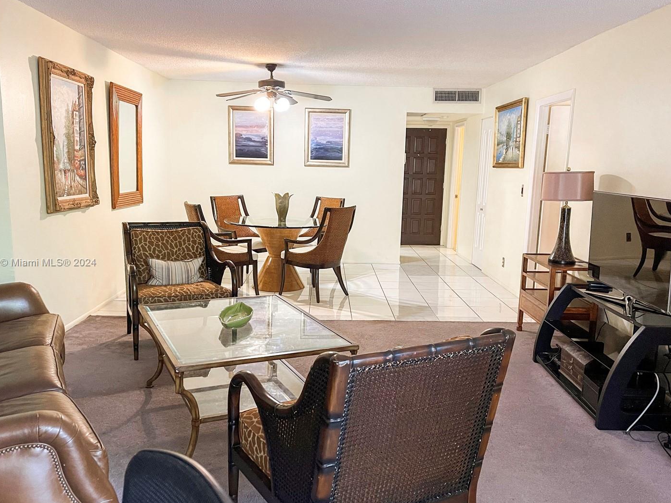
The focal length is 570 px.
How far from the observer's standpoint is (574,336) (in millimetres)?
3664

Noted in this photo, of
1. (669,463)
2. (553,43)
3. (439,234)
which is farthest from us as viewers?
(439,234)

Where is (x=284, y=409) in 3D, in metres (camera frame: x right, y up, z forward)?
(-0.15, -0.48, 1.69)

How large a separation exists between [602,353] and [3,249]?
3.80 meters

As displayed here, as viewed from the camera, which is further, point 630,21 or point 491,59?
point 491,59

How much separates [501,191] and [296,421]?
18.5ft

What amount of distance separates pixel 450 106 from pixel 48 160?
528 centimetres

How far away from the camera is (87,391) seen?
3253mm

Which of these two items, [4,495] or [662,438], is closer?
[4,495]

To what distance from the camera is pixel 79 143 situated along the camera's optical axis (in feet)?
15.2

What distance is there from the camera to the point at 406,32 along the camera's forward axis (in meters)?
4.36

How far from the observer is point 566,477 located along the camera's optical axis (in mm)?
2498

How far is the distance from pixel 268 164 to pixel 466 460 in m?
6.28

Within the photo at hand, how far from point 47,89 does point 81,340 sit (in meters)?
1.82

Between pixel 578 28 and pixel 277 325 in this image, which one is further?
pixel 578 28

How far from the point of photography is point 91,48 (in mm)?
4947

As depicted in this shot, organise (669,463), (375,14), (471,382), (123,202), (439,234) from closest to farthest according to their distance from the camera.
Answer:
(471,382)
(669,463)
(375,14)
(123,202)
(439,234)

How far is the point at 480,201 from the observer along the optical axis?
7782 mm

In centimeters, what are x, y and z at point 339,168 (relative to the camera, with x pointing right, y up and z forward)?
(5, 114, 776)

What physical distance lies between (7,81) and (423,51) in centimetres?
331

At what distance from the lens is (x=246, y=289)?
20.0 ft

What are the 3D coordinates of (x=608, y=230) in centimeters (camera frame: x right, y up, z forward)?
(174, 14, 363)

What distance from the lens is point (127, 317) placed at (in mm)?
4291
